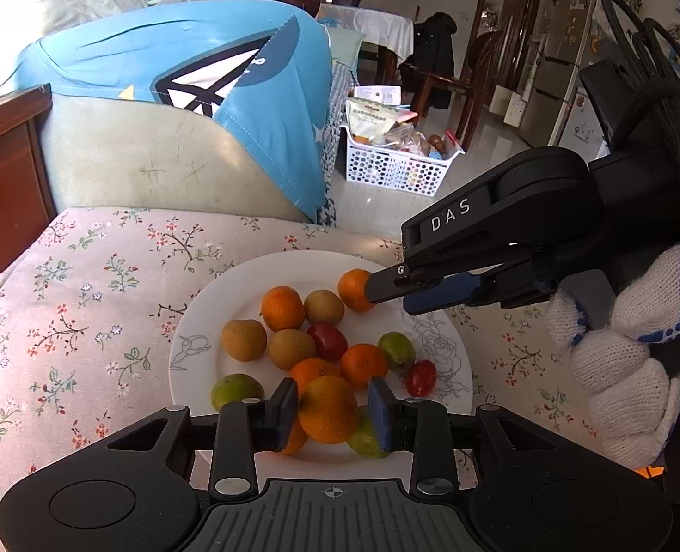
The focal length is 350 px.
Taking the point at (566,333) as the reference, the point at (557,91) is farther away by 214.0 cm.
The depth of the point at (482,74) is 162.4 cm.
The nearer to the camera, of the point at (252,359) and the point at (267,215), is the point at (252,359).
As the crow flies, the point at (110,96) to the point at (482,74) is 199.3 cm.
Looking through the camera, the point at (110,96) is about 24.6 cm away.
